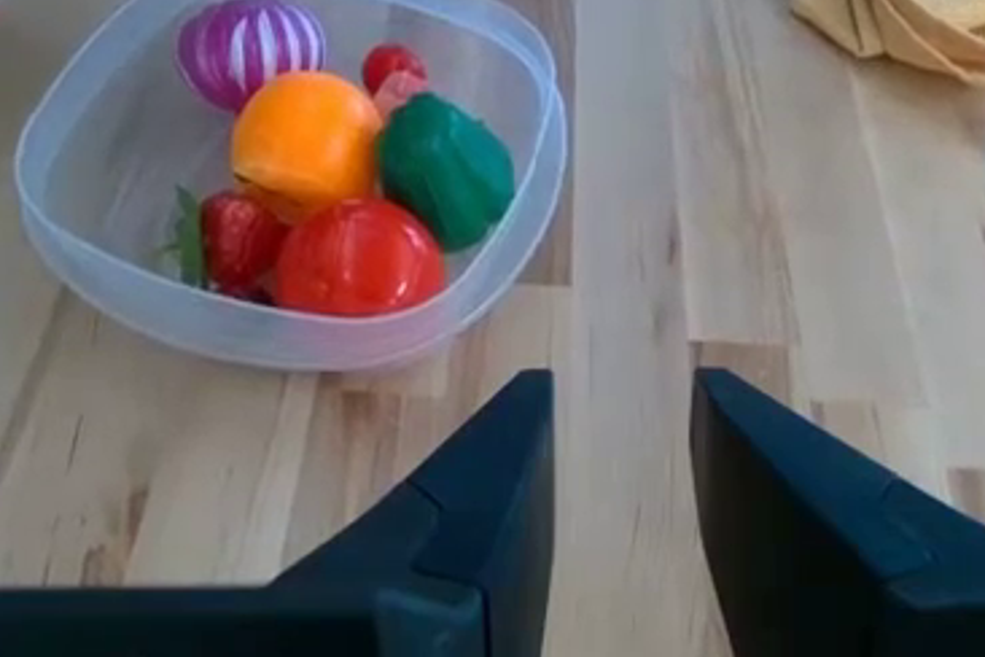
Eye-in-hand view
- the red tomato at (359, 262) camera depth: 27.9 centimeters
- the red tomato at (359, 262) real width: 5.2 centimeters
